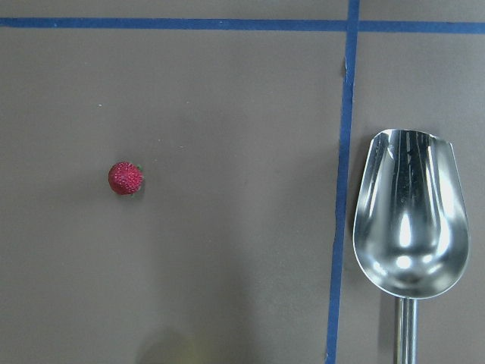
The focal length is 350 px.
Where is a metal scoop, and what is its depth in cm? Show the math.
Pixel: (409, 220)
Edges: (353, 246), (469, 246)
Size in pixels = 469 − 353 = 116 px
Real size ≈ 10.2 cm
Distance from the camera = focal length × real size ÷ size in pixels = 350 × 10.2 ÷ 116 = 30.8 cm
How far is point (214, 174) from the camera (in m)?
0.345
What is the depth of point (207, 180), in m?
0.346
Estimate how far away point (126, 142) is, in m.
0.349
